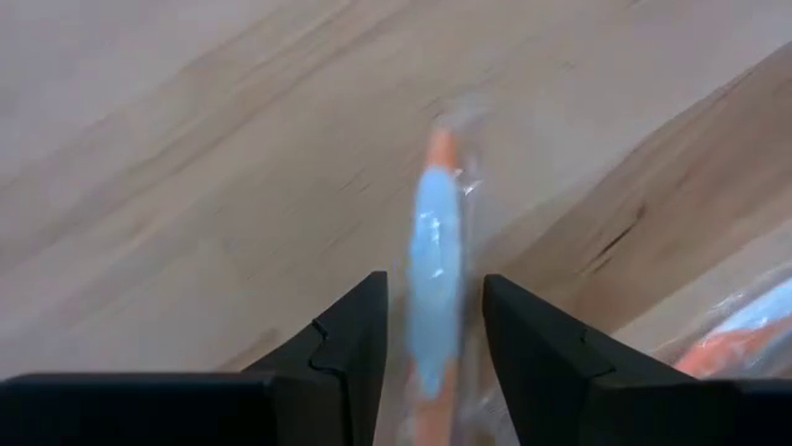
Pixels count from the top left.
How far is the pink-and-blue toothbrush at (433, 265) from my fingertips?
10 mm
